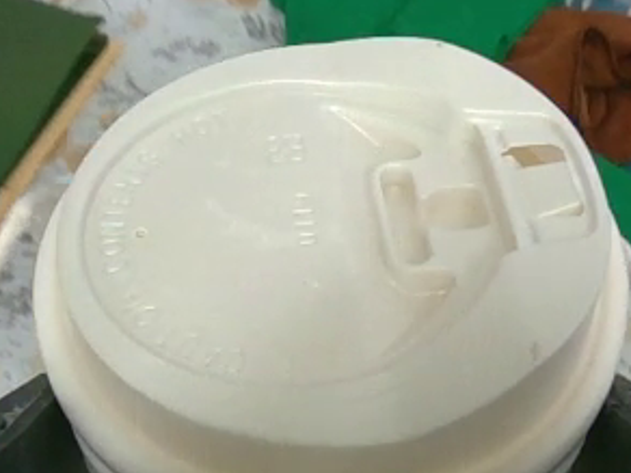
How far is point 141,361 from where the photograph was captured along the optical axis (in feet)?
0.37

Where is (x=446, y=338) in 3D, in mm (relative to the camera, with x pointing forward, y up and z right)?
(115, -13, 16)

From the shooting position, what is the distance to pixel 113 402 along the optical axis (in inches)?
4.56

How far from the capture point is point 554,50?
559mm

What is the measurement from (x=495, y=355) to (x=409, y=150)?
0.04 metres

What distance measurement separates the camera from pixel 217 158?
141 mm

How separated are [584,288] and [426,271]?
0.02 metres

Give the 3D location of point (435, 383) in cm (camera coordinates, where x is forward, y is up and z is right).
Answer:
(11.0, -1.8, 1.4)

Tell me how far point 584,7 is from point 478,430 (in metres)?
0.56

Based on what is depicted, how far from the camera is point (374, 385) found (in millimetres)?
111

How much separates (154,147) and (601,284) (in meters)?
0.07

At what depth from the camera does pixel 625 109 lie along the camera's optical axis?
582 millimetres

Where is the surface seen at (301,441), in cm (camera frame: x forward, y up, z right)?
(10.5, -2.3, -0.2)

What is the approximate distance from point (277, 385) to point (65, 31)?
25.51 inches

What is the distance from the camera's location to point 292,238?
0.13 metres

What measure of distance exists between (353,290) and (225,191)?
2.7cm

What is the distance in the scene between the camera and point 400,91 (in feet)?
0.48

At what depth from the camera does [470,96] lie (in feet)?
0.48
